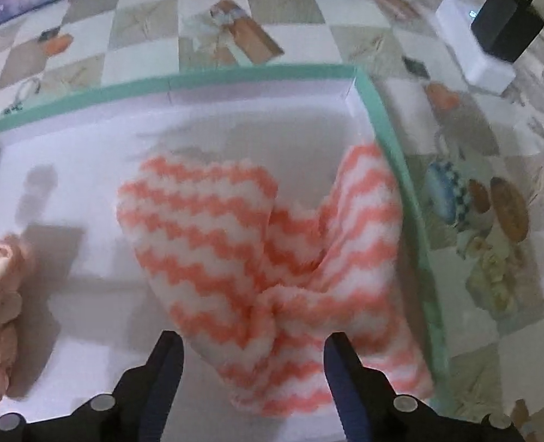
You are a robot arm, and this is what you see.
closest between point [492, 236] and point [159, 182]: Point [159, 182].
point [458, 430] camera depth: 6.3 centimeters.
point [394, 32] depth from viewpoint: 25.6 centimeters.
